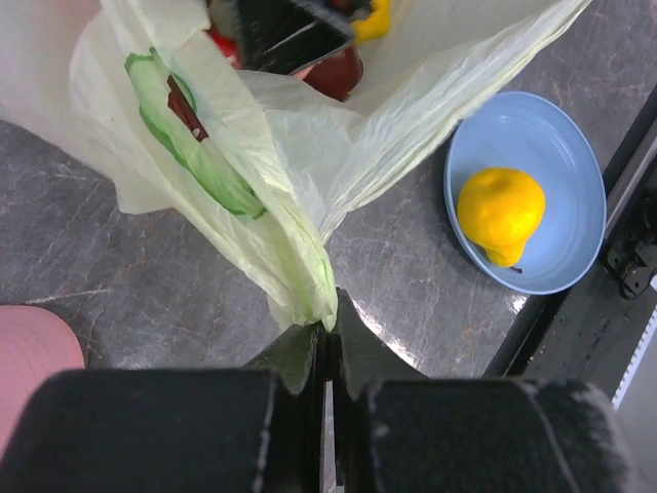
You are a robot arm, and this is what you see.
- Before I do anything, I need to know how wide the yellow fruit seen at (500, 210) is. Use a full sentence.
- Edge to edge, the yellow fruit seen at (500, 210) spans 6.7 cm.
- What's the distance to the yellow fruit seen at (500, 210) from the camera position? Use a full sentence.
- From the viewpoint of this photo, the yellow fruit seen at (500, 210) is 32.1 cm away.
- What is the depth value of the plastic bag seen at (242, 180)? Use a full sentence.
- By my estimate, the plastic bag seen at (242, 180) is 11.8 cm from the camera.
